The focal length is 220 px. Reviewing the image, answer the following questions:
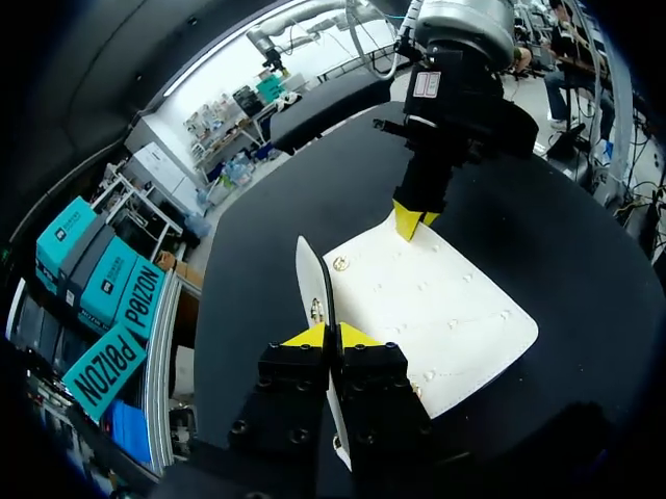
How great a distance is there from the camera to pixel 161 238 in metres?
2.500

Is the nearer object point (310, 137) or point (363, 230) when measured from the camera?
point (363, 230)

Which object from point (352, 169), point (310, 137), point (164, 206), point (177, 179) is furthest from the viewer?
point (177, 179)

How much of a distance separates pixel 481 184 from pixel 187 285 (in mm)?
1064

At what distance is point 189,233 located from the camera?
2925mm

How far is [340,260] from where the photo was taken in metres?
0.253

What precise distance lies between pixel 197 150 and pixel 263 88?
1835 millimetres

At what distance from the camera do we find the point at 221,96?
3125 millimetres

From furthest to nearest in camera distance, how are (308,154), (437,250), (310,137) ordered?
(310,137) → (308,154) → (437,250)

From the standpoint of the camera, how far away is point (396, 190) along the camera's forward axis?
20.2 cm

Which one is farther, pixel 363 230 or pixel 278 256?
pixel 278 256

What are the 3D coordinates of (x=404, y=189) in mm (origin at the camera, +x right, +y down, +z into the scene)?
(67, -55, 195)

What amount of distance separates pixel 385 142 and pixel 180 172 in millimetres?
4388

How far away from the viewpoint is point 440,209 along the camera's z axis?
0.207 meters

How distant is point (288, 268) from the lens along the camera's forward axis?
1.139 feet

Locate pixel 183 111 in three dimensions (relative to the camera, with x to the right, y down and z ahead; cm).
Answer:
(-301.1, -275.8, 304.7)

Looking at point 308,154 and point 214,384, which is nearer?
point 214,384

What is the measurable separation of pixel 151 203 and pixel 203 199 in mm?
1140

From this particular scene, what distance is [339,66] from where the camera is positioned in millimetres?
3074

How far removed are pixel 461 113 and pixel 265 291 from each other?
13.62 inches

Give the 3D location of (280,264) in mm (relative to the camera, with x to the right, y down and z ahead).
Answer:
(-88, 28, 364)

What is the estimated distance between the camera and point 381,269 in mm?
222

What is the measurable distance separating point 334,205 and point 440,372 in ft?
1.035
